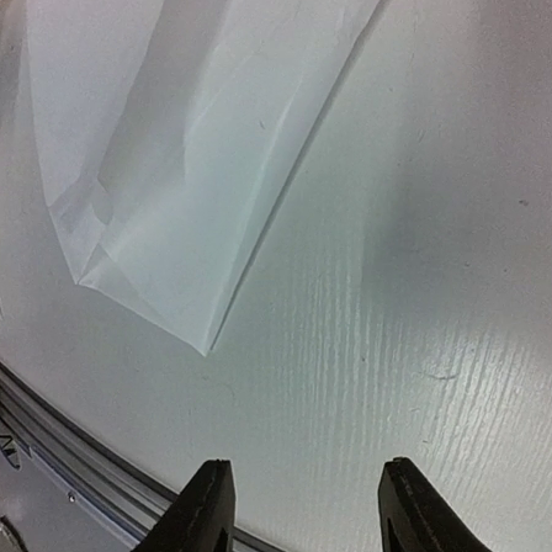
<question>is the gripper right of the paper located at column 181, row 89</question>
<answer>yep</answer>
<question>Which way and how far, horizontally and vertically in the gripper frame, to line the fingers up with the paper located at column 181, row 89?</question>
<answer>0.057 m left and 0.081 m up</answer>
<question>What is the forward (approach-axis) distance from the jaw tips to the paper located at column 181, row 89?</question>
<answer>0.128 m</answer>
